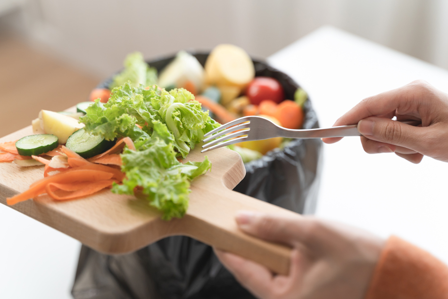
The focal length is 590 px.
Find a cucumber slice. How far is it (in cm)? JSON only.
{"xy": [87, 143], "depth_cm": 49.3}
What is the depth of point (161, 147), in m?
0.46
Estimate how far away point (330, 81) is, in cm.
89.1
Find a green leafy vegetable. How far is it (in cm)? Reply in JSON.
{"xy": [154, 141], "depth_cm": 47.1}
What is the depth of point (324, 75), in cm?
90.8
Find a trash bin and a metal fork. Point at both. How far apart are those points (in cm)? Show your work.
Trash bin: pixel (198, 257), depth: about 65.8 cm
Metal fork: pixel (269, 131), depth: about 51.5 cm
Gap across the image: about 15.1 cm
Depth gap = 65.8 - 51.5 = 14.3 cm
Distance = sqrt(gap across the image^2 + depth gap^2) = sqrt(15.1^2 + 14.3^2) = 20.8 cm
